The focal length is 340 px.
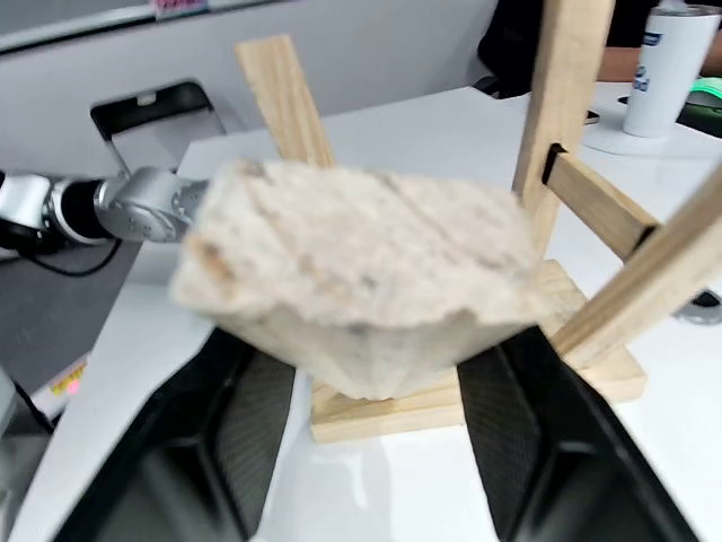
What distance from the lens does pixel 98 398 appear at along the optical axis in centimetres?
30.2

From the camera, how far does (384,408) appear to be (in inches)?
9.48

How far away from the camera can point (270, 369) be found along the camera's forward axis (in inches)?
2.93

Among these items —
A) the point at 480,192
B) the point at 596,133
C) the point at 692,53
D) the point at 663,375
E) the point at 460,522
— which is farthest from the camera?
the point at 596,133

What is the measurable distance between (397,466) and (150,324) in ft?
0.95

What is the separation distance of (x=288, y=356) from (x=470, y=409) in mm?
47

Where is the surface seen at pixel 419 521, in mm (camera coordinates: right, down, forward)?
(33, 141, 209)

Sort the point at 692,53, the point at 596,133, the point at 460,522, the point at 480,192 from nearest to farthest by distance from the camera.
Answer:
the point at 480,192 → the point at 460,522 → the point at 692,53 → the point at 596,133

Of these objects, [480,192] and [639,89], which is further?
[639,89]

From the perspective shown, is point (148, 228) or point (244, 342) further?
point (148, 228)

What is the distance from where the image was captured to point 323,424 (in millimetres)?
239

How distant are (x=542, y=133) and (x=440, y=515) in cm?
25.0

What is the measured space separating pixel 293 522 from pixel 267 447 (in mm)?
184

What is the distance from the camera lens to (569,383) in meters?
0.06

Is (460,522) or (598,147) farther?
(598,147)

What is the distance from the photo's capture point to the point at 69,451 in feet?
0.88

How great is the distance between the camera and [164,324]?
1.170 ft

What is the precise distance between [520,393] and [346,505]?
20.4cm

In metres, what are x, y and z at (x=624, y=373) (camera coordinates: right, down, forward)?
(0.187, 0.060, 0.247)

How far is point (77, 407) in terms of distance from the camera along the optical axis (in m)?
0.30

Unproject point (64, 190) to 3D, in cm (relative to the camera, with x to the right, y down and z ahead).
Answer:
(-28.4, -9.4, 32.3)

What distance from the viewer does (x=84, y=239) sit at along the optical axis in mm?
334

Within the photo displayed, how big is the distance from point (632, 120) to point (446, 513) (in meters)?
0.67
